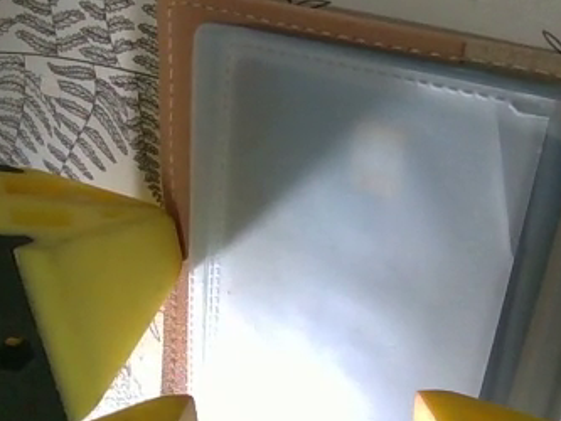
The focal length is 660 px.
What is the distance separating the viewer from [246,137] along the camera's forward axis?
0.12 meters

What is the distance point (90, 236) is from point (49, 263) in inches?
0.41

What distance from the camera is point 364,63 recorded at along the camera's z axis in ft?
0.33

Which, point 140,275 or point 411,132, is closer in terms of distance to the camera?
point 411,132

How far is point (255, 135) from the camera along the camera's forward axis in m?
0.12

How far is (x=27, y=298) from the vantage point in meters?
0.11

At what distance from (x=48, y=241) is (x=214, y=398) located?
6.2 cm

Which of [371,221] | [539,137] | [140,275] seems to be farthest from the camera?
[140,275]

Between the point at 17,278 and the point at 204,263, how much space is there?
0.04 m

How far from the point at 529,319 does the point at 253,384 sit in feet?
0.21

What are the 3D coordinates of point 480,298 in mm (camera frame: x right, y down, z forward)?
(31, 13, 100)

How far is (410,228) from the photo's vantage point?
0.10 m

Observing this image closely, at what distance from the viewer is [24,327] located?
110 mm

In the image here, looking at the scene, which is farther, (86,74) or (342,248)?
(86,74)

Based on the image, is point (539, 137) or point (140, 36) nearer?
point (539, 137)

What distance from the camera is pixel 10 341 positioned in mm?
112

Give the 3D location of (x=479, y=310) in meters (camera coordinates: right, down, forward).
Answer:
(0.031, 0.015, 0.101)

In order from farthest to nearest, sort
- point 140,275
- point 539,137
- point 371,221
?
point 140,275 → point 371,221 → point 539,137

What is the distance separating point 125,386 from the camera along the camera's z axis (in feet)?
0.59

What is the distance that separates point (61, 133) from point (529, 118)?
0.370 feet

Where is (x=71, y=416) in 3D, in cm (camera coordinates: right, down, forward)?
(-3.7, 3.6, 11.8)

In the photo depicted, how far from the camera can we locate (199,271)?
0.453 ft

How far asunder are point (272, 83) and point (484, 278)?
0.05 meters
